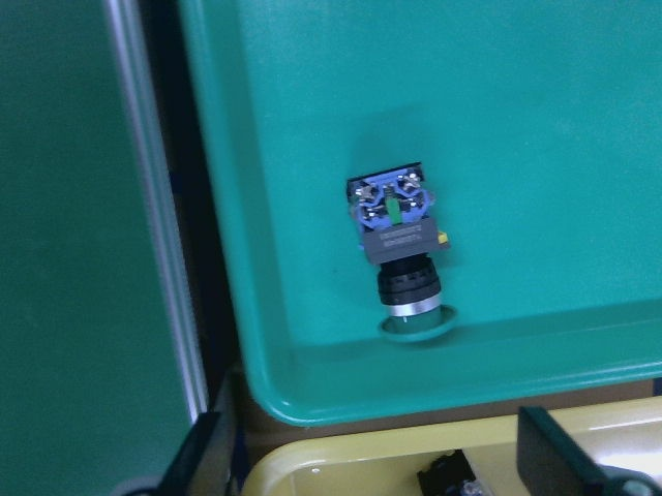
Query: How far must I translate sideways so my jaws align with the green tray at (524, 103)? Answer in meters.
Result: right: 0.080 m
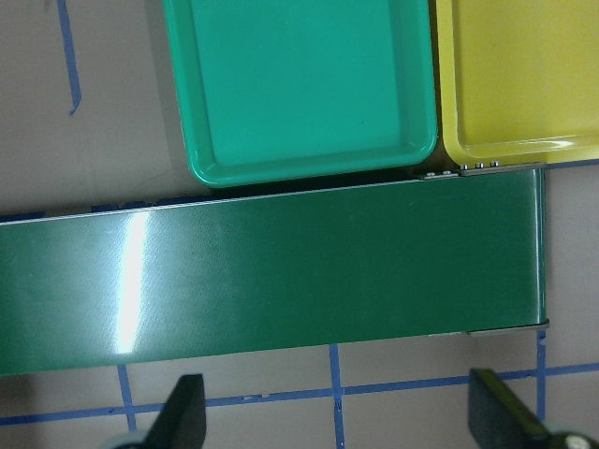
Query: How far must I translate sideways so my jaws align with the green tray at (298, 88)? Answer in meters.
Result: left: 0.016 m
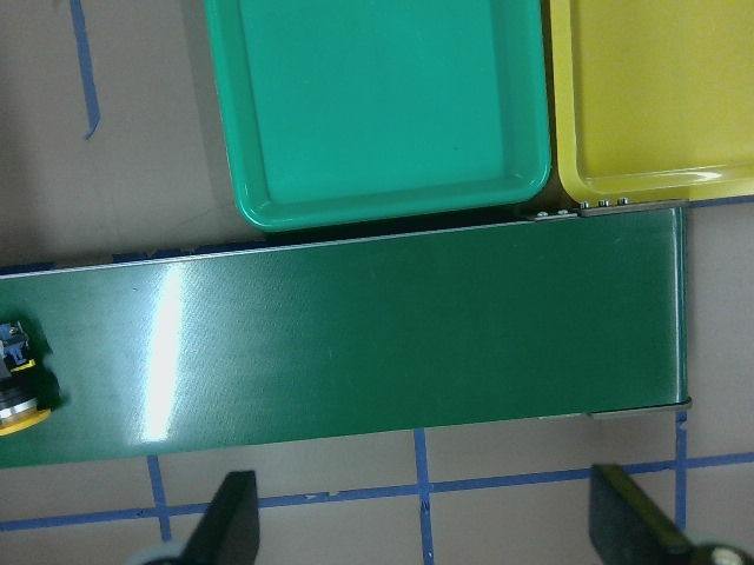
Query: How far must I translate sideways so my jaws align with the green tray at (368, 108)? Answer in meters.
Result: left: 0.022 m
